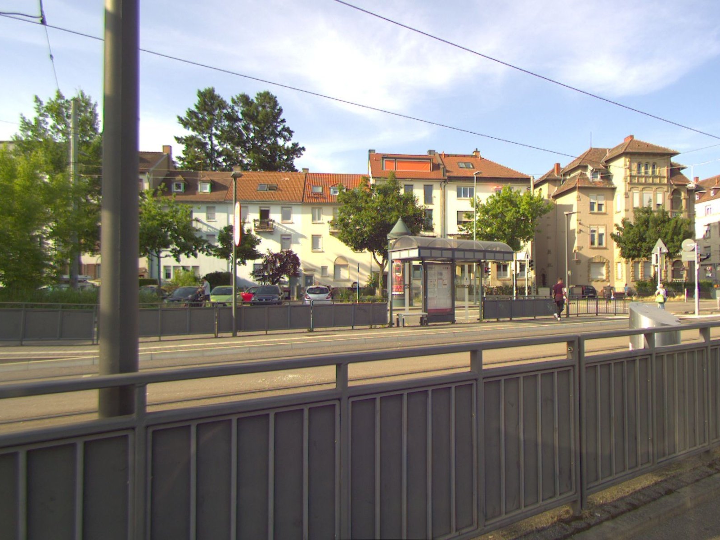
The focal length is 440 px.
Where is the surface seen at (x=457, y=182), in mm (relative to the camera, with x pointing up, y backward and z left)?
(9438, -49521, -11059)

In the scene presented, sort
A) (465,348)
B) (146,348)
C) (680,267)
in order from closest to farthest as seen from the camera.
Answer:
(146,348), (465,348), (680,267)

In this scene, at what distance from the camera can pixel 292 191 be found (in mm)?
49200

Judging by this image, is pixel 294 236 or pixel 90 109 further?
pixel 294 236

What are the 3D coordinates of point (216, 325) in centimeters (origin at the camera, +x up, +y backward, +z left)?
(-151, -1293, 406)

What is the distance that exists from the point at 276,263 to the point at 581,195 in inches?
1390

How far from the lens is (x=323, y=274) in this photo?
160ft

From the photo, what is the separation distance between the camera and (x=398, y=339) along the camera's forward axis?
38.5ft

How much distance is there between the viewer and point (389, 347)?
34.2 feet

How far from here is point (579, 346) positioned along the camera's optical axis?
1023 cm

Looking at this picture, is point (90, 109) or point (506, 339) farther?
point (506, 339)

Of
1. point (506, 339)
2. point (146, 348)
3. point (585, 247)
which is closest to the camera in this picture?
point (146, 348)

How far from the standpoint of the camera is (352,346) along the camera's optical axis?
11.0m

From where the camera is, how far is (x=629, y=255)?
4351cm

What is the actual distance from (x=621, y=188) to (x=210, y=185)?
45706 millimetres

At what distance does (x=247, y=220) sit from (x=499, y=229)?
26.2 m

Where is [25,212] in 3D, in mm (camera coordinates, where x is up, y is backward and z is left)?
(2386, -20327, 14487)

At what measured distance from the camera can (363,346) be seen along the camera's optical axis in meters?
10.9

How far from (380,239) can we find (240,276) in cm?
1803

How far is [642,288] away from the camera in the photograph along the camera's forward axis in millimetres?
43978

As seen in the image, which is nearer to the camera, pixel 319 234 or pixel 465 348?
pixel 465 348

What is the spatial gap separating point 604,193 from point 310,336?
49999 mm

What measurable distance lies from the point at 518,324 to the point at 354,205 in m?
25.1
